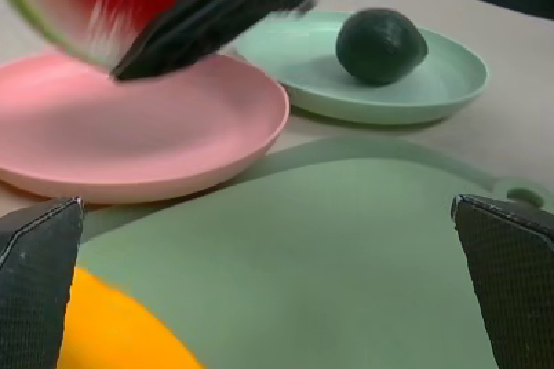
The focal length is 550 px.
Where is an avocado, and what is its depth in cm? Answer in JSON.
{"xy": [381, 47], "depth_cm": 38.7}
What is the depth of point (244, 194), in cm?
28.0
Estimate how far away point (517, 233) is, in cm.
8.0
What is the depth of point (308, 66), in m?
0.429
